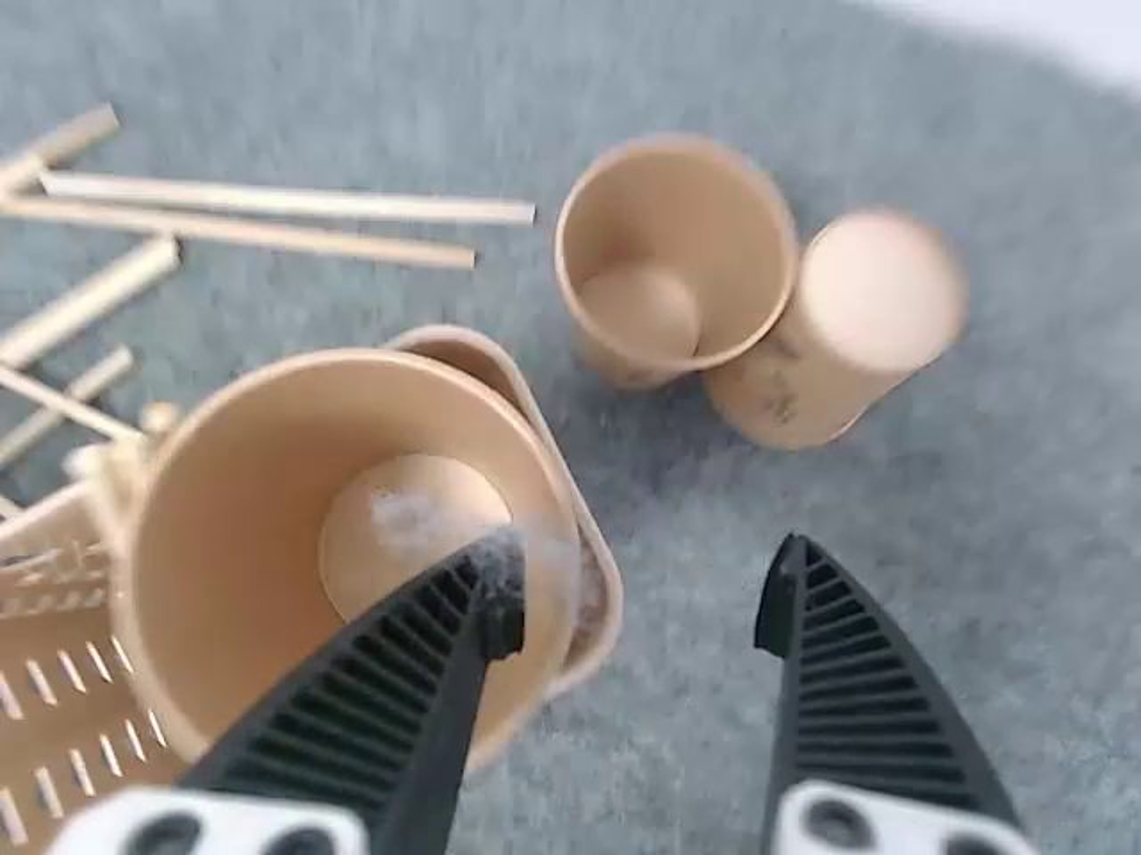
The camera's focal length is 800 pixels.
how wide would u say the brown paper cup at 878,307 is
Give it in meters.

0.047 m

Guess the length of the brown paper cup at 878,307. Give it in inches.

3.9 in

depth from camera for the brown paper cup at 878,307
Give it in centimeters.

26.1 cm

